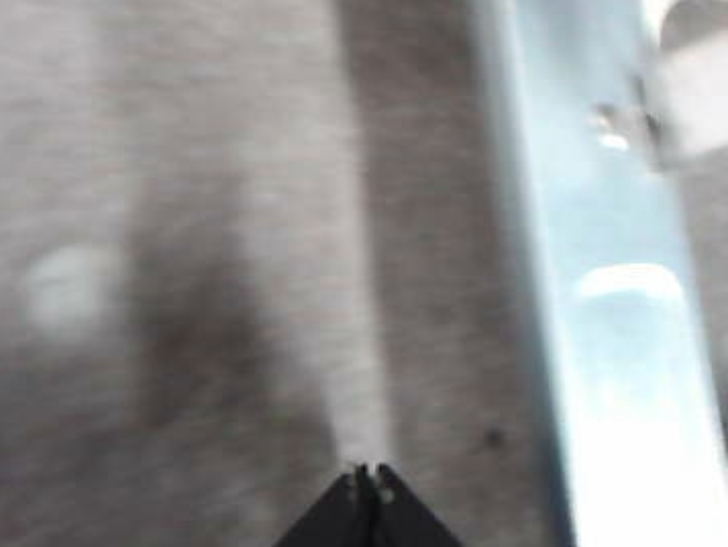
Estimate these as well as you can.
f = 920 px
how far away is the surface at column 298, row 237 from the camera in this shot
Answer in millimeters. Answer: roughly 159 millimetres
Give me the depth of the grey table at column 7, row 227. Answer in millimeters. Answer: roughly 134 millimetres
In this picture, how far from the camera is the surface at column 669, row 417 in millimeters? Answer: roughly 132 millimetres
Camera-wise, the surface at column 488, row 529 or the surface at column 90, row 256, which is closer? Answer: the surface at column 90, row 256
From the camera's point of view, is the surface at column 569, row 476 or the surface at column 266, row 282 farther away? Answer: the surface at column 266, row 282
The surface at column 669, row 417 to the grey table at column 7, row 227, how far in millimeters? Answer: roughly 99 millimetres
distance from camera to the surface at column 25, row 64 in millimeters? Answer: roughly 139 millimetres
